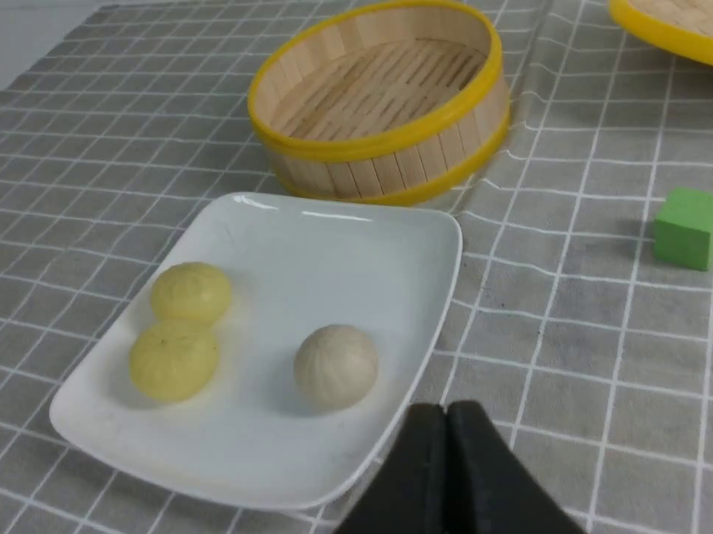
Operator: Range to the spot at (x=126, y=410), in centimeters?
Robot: 47.8 centimeters
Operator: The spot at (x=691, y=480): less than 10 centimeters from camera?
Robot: No
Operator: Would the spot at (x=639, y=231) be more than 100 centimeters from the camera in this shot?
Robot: No
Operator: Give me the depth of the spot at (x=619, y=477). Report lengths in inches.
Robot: 13.6 inches
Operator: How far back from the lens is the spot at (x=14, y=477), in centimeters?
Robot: 49.0 centimeters
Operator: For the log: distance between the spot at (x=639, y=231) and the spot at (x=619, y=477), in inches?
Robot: 7.5 inches
